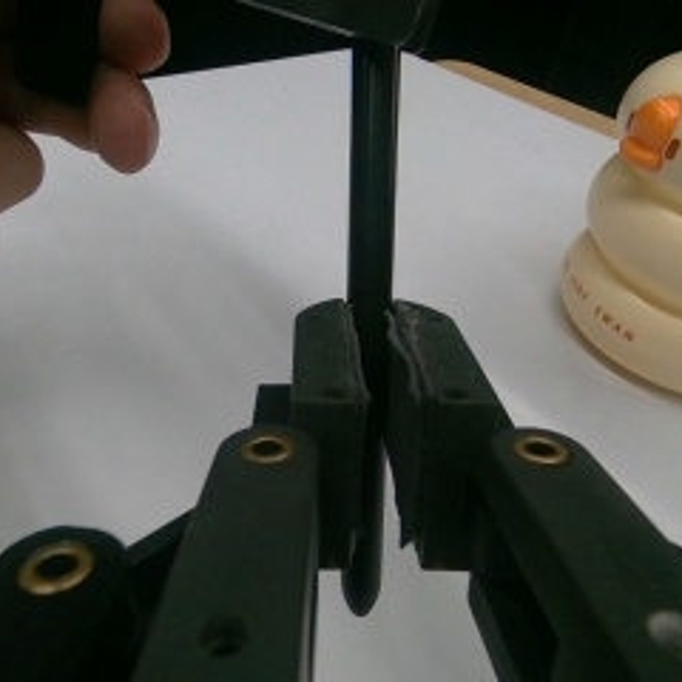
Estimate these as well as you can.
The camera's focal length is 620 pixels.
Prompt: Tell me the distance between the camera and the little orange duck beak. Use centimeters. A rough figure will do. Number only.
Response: 19

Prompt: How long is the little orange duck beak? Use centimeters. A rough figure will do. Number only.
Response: 2

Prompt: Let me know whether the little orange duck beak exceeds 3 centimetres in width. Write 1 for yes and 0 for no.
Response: 0

